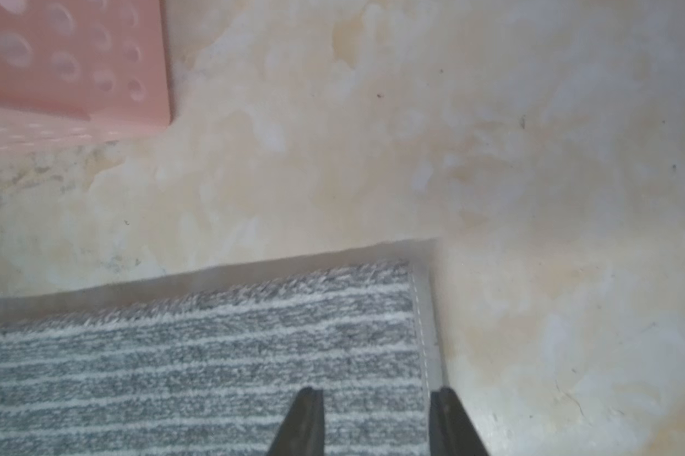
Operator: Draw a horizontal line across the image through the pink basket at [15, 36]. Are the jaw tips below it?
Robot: Yes.
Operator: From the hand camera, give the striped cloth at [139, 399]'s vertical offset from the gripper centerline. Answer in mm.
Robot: Down 84mm.
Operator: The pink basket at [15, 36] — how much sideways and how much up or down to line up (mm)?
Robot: Left 110mm / up 74mm.
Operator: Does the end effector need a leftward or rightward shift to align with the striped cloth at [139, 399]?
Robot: Left.
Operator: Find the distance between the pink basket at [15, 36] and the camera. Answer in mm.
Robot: 107mm.
